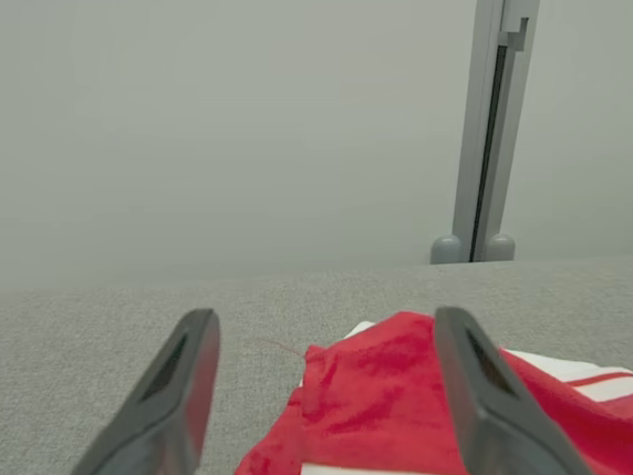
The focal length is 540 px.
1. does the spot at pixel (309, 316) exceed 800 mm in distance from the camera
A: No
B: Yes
A
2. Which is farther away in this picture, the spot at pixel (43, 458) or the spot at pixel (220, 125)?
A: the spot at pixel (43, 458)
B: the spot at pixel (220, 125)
B
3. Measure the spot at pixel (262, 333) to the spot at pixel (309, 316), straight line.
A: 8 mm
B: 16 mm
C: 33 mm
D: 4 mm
C
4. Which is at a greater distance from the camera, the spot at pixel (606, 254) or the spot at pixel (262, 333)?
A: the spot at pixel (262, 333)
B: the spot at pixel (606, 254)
B
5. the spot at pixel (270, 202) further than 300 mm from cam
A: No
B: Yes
B
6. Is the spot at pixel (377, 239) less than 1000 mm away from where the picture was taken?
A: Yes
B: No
A
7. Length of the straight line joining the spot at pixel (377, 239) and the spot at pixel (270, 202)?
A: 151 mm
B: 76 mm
A
